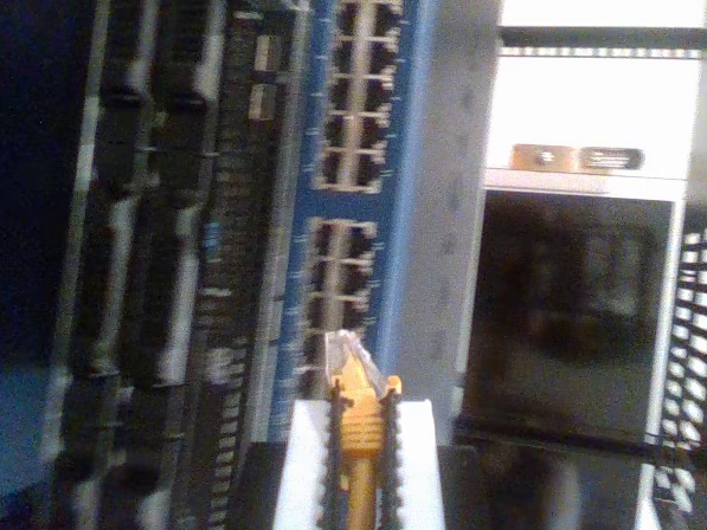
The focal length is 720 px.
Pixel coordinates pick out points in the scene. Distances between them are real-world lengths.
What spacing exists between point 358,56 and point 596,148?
158.0 cm

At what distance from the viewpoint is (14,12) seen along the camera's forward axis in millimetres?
318

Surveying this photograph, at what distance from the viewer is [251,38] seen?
0.280 m

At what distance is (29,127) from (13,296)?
128mm

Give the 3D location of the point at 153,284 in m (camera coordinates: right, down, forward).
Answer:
(-0.078, 0.008, 0.283)

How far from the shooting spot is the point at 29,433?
18.66 inches

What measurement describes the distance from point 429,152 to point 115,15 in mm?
137

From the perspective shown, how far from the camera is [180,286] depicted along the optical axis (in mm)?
281

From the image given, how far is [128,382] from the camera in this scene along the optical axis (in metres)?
0.286

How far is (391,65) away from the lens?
276 mm

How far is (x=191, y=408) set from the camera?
280 mm

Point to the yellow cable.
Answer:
[358,454]

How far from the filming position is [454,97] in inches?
13.68

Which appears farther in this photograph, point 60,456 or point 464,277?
point 464,277

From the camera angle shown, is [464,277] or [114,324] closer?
[114,324]

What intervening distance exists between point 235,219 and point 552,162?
158.8 cm

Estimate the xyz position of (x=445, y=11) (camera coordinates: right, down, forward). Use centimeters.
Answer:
(4.0, -10.9, 31.0)
